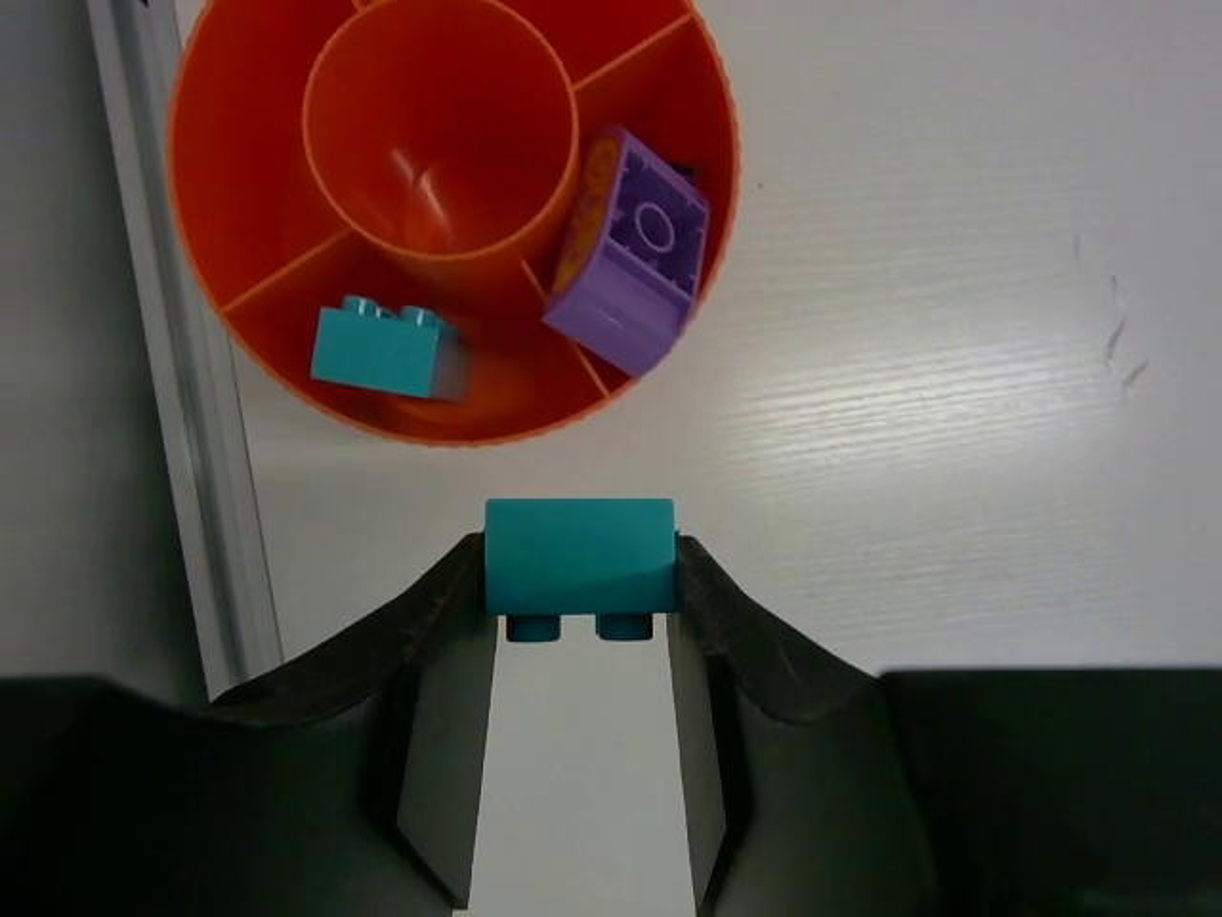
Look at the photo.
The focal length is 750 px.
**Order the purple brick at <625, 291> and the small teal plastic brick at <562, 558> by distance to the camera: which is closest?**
the small teal plastic brick

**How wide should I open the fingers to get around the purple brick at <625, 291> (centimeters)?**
3.5 cm

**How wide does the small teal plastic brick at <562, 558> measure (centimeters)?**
1.9 cm

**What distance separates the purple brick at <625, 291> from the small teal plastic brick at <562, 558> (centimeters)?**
7.7 cm

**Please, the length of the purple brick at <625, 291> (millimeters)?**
55 mm

